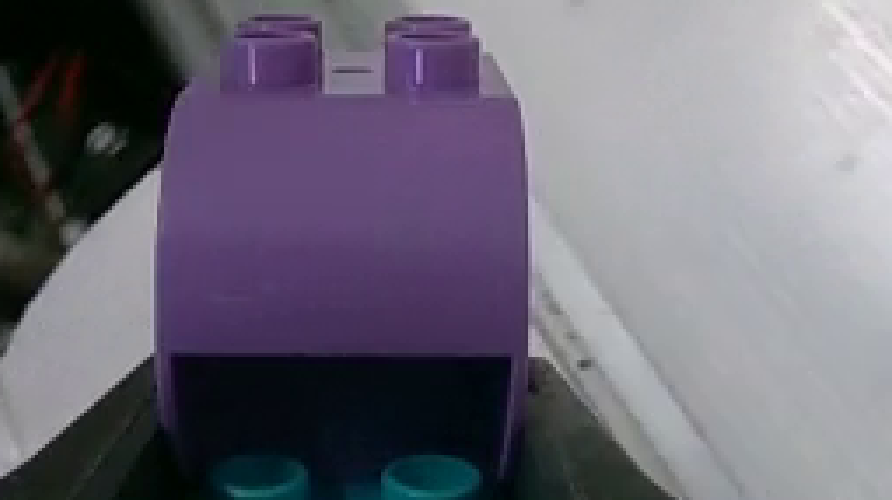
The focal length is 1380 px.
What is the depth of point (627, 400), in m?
0.385
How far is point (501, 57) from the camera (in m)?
0.444
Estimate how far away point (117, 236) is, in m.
0.501
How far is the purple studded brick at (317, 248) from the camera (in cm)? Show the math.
Physical size ~ 3.2 cm
Edges: (159, 248), (526, 248)
Size in the image = 526 - 159 = 367 px
Depth = focal length * physical size / size in the image = 1380 * 3.2 / 367 = 12.0 cm
